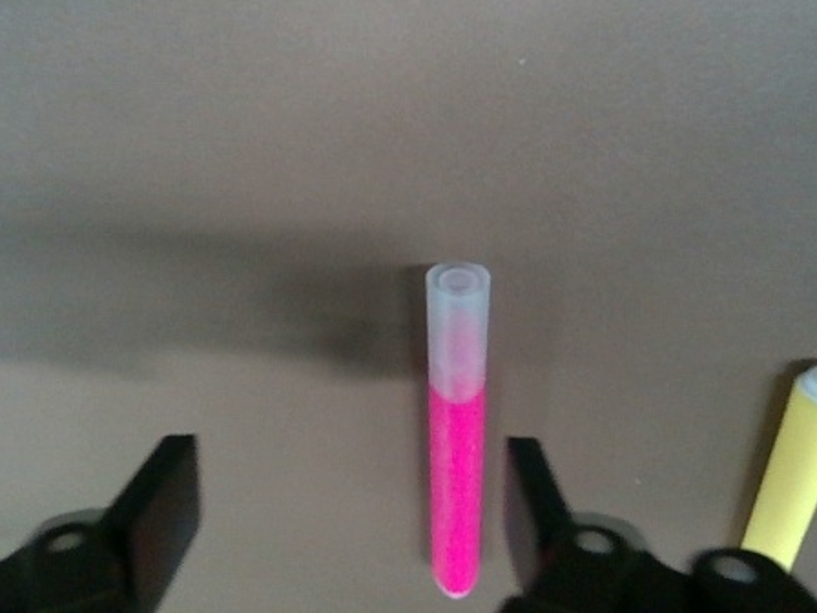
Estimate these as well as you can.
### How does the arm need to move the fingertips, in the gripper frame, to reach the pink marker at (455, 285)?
2.6 centimetres right, 4.7 centimetres up and 1.5 centimetres forward

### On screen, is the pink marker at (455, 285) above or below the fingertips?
above

